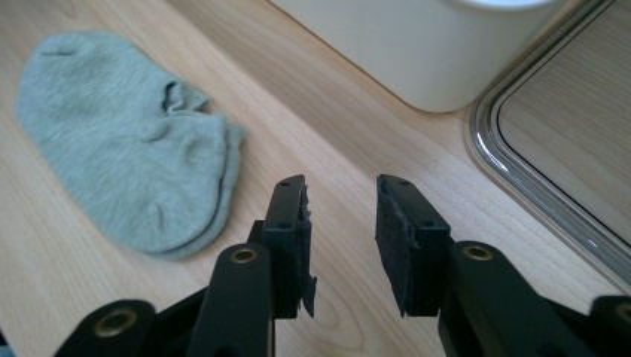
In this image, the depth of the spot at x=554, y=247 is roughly 144 millimeters.
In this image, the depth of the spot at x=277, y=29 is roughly 193 millimeters.
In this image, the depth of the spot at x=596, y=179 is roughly 151 millimeters.
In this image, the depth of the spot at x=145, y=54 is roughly 196 millimeters.
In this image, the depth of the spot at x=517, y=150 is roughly 158 millimeters.
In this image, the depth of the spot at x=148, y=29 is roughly 202 millimeters.
